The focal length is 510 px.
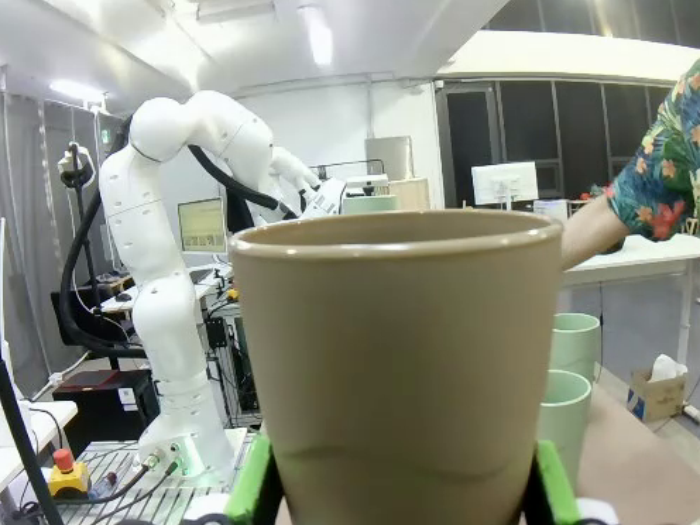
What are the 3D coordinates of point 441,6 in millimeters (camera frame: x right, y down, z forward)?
(692, -2024, 3609)

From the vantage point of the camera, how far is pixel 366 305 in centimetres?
8.2

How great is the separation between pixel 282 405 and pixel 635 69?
282.15 inches

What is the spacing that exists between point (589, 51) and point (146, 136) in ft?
21.40

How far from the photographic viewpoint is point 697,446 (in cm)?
175.4

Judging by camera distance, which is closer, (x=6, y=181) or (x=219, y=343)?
(x=219, y=343)

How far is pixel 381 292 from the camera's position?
0.266 ft

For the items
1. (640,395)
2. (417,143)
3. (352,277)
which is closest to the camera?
(352,277)

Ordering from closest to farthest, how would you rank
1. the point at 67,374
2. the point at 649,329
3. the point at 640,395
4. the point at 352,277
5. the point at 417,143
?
1. the point at 352,277
2. the point at 640,395
3. the point at 649,329
4. the point at 67,374
5. the point at 417,143

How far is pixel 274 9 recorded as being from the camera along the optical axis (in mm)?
3290

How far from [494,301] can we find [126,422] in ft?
7.61

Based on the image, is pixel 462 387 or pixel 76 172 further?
pixel 76 172

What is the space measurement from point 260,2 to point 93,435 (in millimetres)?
2876

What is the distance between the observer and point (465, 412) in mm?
88

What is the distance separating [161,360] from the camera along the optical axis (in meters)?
0.89

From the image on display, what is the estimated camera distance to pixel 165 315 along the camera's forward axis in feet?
2.82

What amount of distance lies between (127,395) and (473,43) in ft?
18.41

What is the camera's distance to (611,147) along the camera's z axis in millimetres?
6081

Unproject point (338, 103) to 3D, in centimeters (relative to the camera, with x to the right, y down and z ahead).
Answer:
(-15.3, -192.2, 594.4)

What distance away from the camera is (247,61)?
4.64 meters

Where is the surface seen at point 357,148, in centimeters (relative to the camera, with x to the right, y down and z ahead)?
(8.8, -137.5, 603.9)

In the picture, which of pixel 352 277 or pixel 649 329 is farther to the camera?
pixel 649 329

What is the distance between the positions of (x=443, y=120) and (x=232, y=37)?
3068 millimetres
